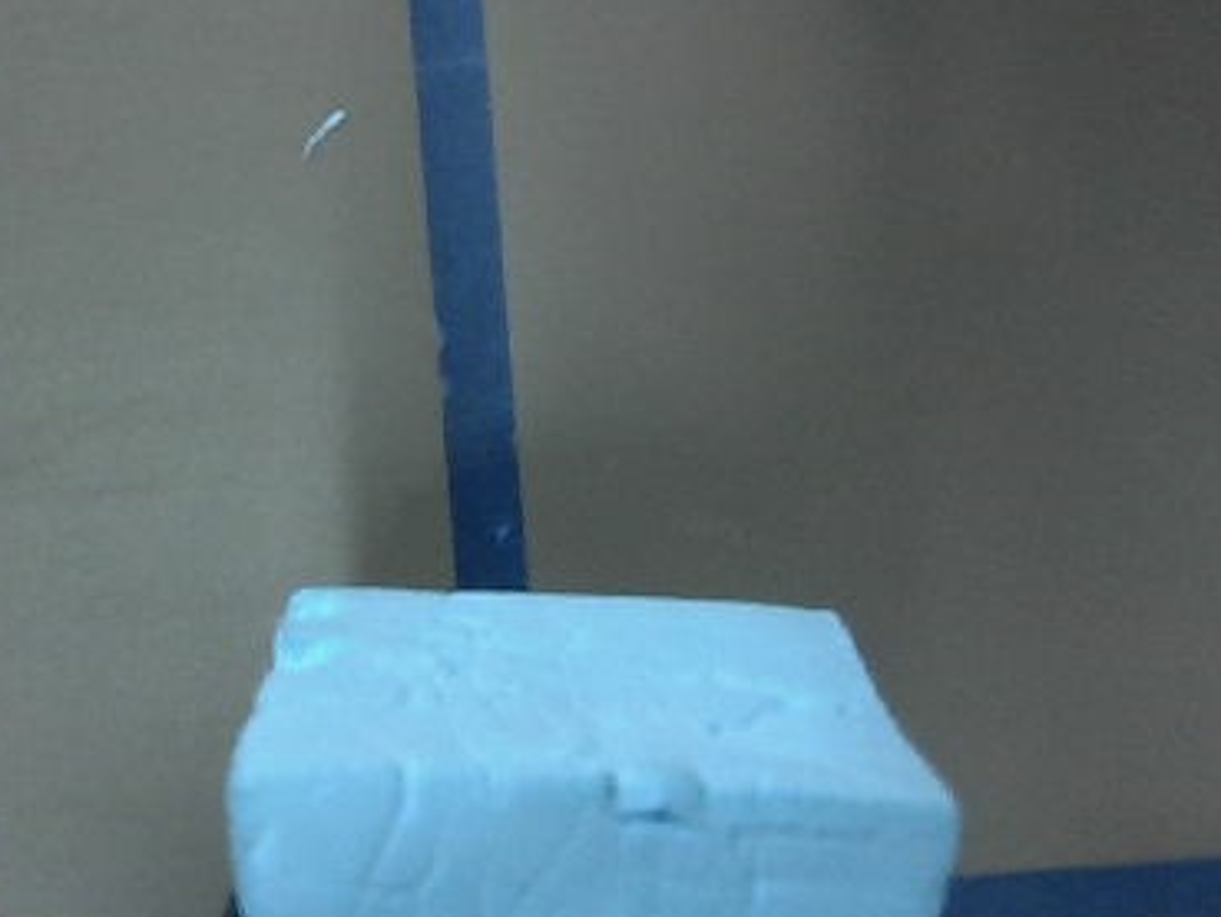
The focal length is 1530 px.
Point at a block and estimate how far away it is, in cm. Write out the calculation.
Position in the image: (590, 868)
Edge pixels: (236, 870), (948, 870)
Apparent size = 948 - 236 = 712 px
Actual size: about 5.7 cm
Distance from the camera = focal length * actual size / apparent size = 1530 * 5.7 / 712 = 12.2 cm
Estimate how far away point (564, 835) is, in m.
0.124
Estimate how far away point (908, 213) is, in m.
0.206
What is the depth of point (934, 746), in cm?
21.1
